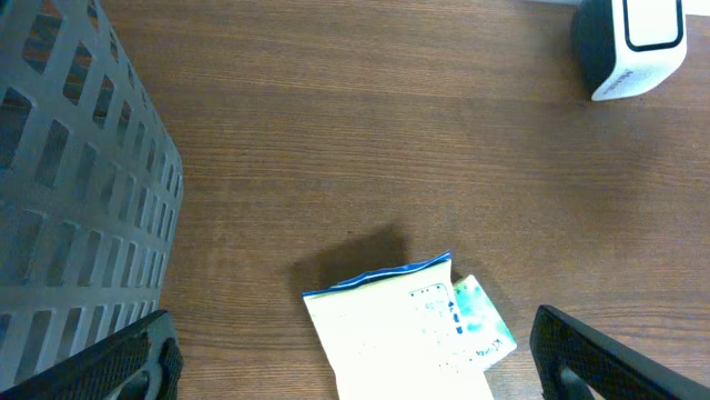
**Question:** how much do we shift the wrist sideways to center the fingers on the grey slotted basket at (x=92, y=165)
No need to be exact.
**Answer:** Left 14 centimeters.

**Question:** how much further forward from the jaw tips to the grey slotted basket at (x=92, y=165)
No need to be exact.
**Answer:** 10 centimeters.

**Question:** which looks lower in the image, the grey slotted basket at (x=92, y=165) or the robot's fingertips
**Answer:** The robot's fingertips.

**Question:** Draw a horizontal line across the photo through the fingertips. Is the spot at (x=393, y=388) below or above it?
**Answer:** Below.

